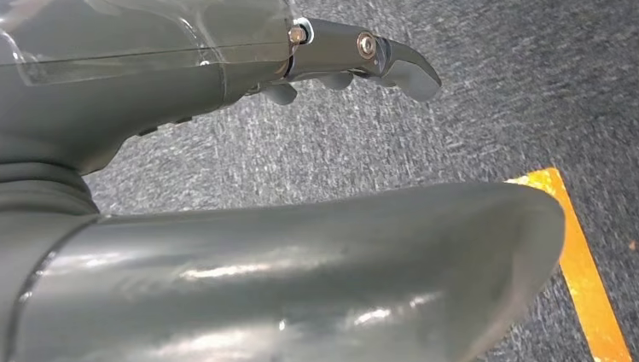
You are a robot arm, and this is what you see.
The z-distance from the camera to point 422,166 is 64.8 cm.
The scene depth at point 454,113 is 64.1 cm.
Measured from the camera, point 615,272 is 50.4 cm away.
